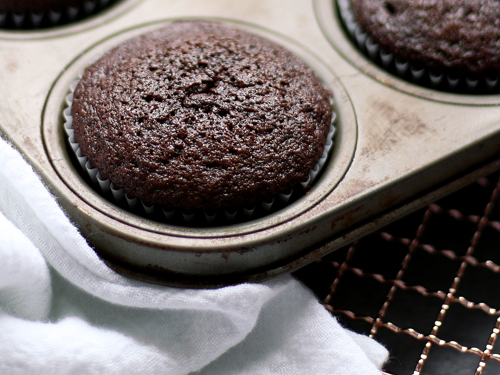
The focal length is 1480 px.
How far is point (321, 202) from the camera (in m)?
0.360
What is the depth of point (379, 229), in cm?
38.0
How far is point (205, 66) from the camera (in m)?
0.376
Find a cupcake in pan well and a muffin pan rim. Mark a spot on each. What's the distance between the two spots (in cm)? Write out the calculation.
Cupcake in pan well: pixel (201, 120), depth ≈ 36.7 cm
Muffin pan rim: pixel (203, 234), depth ≈ 35.3 cm
Gap across the image ≈ 2.6 cm
Depth gap = 36.7 − 35.3 = 1.4 cm
Total distance = √(gap across the image² + depth gap²) = √(2.6² + 1.4²) = 3.0 cm
